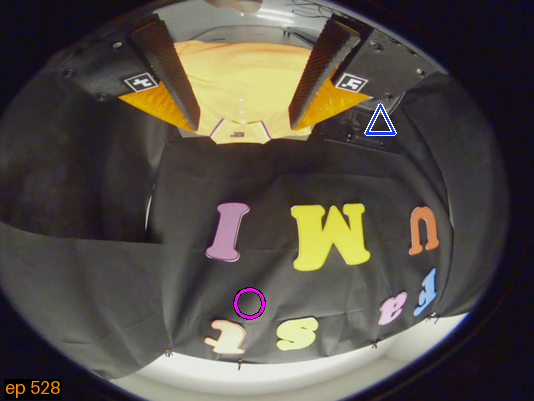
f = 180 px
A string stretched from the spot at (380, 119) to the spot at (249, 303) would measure 42 inches.
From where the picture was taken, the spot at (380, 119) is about 23 inches away.
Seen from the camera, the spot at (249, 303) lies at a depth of 25 inches.
